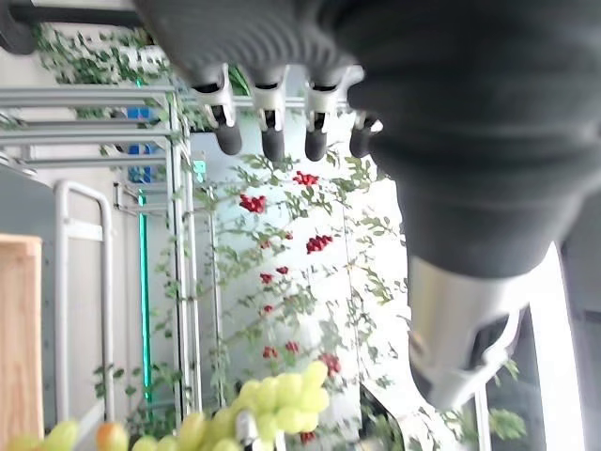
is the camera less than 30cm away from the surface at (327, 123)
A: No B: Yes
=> B
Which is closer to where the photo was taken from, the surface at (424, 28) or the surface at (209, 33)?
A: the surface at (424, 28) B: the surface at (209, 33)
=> A
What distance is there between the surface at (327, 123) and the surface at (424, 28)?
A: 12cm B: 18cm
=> A
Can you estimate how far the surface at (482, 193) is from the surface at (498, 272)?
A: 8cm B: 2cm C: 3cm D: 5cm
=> B
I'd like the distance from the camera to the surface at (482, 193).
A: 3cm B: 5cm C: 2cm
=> B
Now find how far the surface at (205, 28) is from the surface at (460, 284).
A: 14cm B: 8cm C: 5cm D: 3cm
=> B
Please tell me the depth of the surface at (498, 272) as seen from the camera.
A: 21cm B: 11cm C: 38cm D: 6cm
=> D
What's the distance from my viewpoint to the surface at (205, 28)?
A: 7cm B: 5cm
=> A
